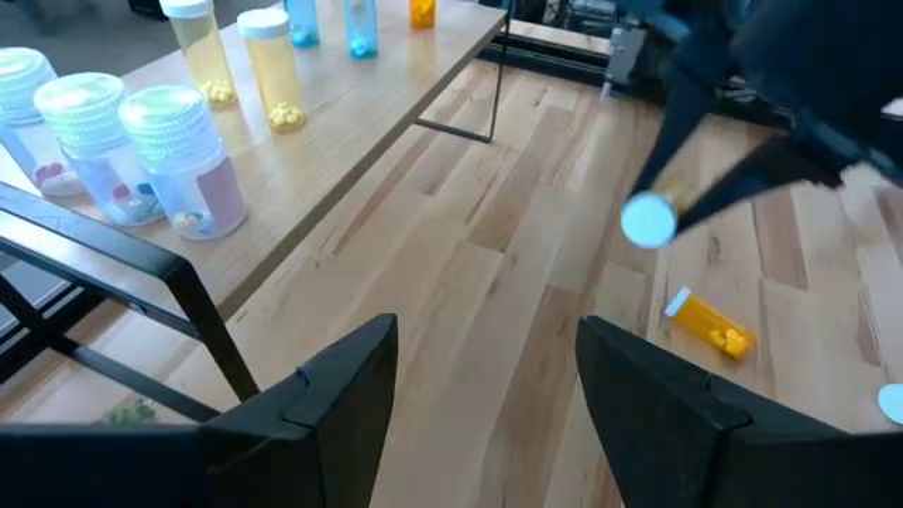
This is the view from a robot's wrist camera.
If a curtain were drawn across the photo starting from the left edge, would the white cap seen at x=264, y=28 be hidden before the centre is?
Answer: Yes
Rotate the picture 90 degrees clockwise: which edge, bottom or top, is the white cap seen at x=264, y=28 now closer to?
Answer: Top
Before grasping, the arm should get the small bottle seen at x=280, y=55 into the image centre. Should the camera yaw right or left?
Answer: Left
